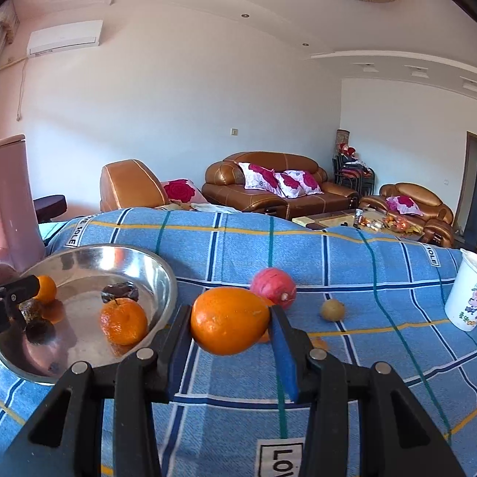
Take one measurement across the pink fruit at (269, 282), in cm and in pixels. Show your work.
True size ≈ 5.0 cm
Edge pixels: (255, 274), (296, 297)
Size in the image = √((296 - 255)² + (297 - 274)²) = 47 px
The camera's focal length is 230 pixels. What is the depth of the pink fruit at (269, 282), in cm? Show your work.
Depth = focal length × true size / size in the image = 230 × 5.0 / 47 = 24.5 cm
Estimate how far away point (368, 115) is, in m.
3.012
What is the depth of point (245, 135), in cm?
263.8
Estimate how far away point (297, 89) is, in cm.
275.1
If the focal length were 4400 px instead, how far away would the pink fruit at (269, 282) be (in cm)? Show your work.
Depth = focal length × true size / size in the image = 4400 × 5.0 / 47 = 468.1 cm
